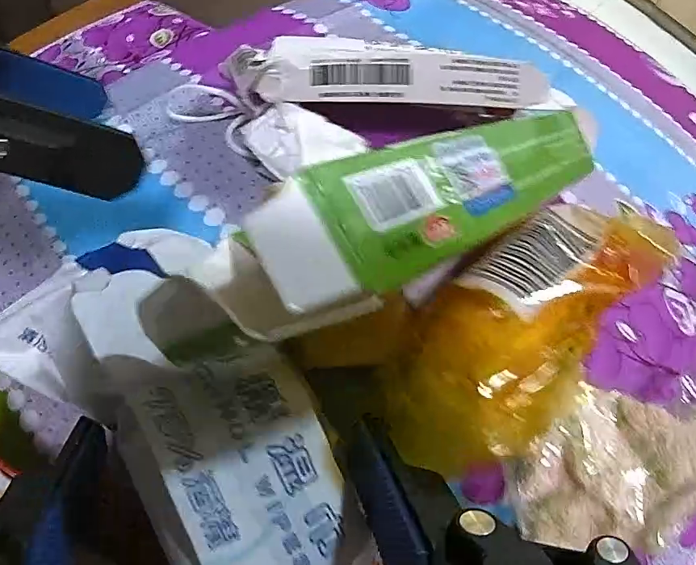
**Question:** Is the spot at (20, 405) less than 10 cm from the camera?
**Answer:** No.

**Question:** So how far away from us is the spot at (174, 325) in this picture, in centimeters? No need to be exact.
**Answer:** Approx. 10 cm.

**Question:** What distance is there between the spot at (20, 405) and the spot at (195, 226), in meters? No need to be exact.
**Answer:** Approx. 0.10 m.

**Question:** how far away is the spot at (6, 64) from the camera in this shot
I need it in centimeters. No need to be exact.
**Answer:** Approx. 16 cm.

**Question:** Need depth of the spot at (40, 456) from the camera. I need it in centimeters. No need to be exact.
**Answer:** Approx. 14 cm.

